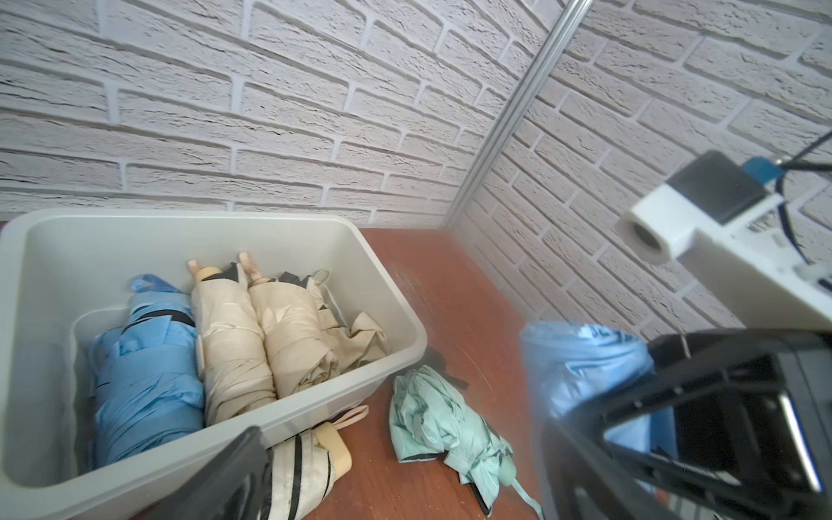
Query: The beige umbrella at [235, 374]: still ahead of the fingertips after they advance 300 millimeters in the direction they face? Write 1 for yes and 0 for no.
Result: 0
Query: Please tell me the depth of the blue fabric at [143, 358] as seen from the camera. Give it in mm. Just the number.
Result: 239
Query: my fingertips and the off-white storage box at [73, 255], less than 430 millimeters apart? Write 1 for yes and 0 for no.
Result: 1
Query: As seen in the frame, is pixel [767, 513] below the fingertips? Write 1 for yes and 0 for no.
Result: 1
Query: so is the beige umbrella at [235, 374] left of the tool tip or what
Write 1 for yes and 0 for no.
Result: 1
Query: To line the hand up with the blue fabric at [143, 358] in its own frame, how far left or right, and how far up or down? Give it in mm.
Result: left by 219; down by 82
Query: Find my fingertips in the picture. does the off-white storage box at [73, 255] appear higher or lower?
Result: higher
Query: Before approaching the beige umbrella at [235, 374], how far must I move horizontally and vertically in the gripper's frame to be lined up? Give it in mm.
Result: left by 149; down by 101
